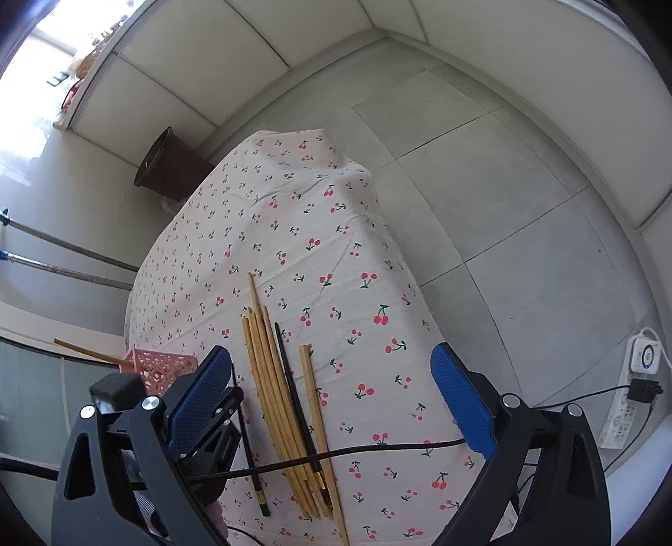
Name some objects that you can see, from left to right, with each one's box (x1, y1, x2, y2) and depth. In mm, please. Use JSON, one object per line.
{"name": "pink plastic basket", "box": [120, 348, 198, 396], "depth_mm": 256}
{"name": "brown trash bin", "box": [134, 127, 214, 202], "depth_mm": 746}
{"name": "wooden chopstick", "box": [243, 315, 309, 518], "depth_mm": 268}
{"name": "wooden chopstick", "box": [274, 322, 333, 517], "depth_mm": 221}
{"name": "wooden chopstick", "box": [299, 345, 349, 546], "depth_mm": 222}

